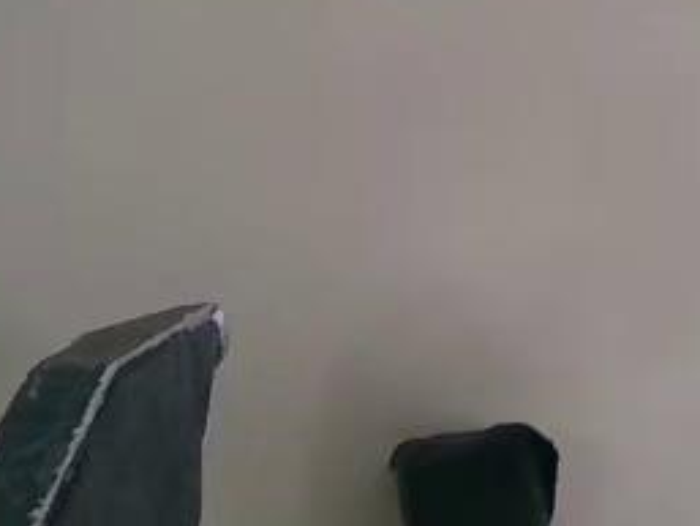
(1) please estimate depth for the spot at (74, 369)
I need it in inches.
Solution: 3.0 in
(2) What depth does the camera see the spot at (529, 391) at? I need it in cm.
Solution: 12.5 cm
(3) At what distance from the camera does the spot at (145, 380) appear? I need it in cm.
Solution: 8.2 cm
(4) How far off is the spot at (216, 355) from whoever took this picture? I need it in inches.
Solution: 3.9 in
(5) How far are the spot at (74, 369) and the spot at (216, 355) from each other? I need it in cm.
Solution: 2.4 cm
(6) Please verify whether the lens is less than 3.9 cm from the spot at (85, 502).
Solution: no
